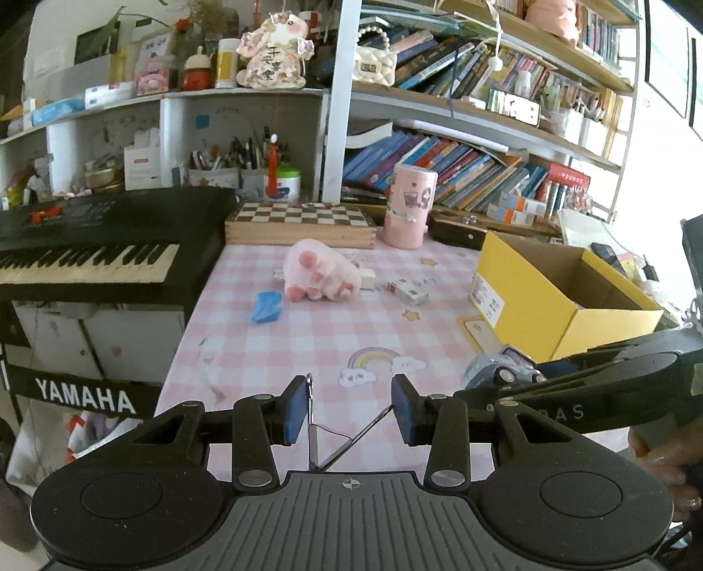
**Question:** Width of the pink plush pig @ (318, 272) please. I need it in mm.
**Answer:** Just about 101 mm.

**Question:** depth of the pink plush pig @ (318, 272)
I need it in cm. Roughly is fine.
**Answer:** Estimated at 41 cm.

